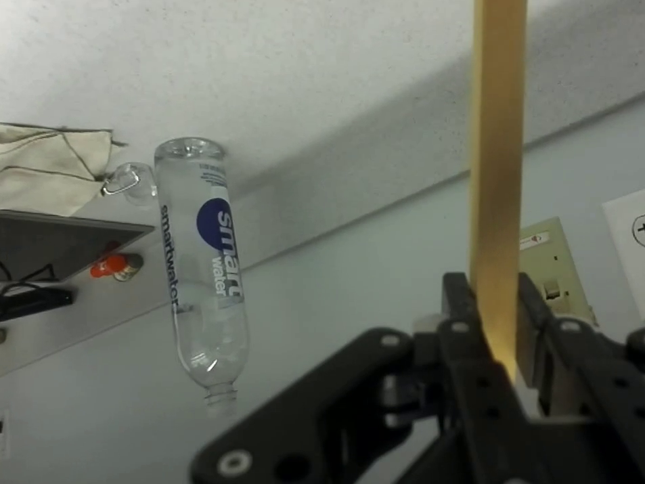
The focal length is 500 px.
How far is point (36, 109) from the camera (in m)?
0.45
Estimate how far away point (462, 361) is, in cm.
10.6
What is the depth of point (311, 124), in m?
0.59
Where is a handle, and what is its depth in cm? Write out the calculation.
Pixel: (498, 165)
Opposite edges: (469, 189), (521, 190)
Size in pixels = sqrt((521 - 469)**2 + (190 - 189)**2) = 52 px
Physical size ~ 1.5 cm
Depth = focal length * physical size / size in pixels = 500 * 1.5 / 52 = 14.4 cm
